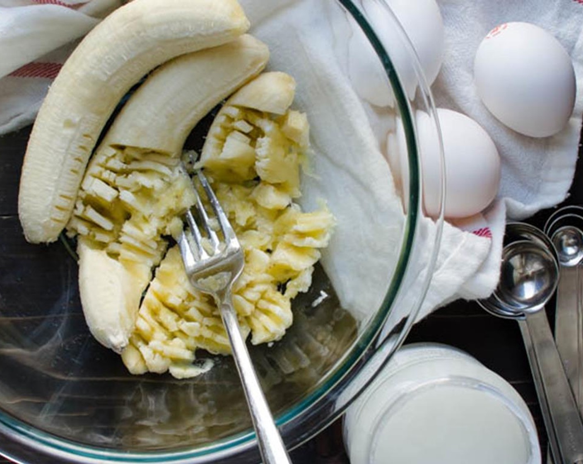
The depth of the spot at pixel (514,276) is 0.669 meters.
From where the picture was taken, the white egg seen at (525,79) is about 0.614 meters away.
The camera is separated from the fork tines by 0.605 meters.
